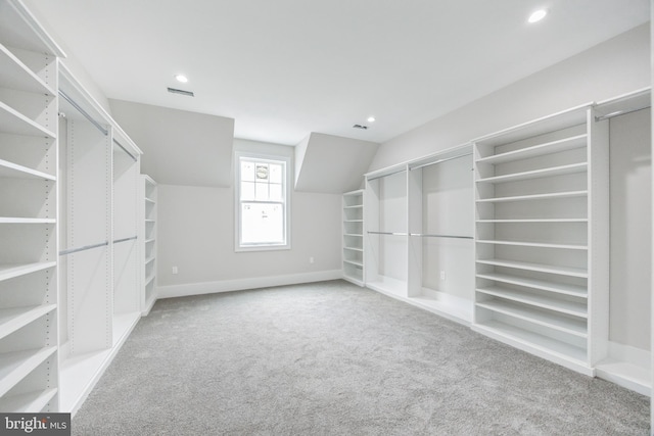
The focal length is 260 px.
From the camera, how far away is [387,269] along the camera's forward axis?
16.1 ft

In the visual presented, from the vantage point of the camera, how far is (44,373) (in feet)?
4.46

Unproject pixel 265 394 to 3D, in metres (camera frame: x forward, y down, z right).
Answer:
(1.79, 1.20, -0.42)

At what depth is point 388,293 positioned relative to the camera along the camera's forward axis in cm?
421

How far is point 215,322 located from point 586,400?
332 centimetres

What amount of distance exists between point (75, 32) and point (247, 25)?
133 centimetres

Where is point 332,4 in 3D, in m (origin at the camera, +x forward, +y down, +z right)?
(1.77, -1.43, 0.04)

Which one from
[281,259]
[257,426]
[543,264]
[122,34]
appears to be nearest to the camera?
[257,426]

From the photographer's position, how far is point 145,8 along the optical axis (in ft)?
5.87

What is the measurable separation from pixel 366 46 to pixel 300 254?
12.4 feet

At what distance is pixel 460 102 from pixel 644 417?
10.2 feet

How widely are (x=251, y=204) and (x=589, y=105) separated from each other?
4481 mm

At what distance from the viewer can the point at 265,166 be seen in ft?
16.3

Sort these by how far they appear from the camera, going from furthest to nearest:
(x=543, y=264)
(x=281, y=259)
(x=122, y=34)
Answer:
(x=281, y=259) > (x=543, y=264) > (x=122, y=34)

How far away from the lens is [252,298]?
13.5ft

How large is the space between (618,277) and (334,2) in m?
2.99

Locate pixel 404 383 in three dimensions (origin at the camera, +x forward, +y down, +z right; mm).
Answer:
(1910, 1194, 556)

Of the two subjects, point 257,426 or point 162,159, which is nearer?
point 257,426

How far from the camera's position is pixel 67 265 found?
220 centimetres

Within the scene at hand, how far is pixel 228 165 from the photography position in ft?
13.9

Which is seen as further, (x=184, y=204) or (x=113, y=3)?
(x=184, y=204)

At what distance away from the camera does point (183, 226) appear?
4316 millimetres
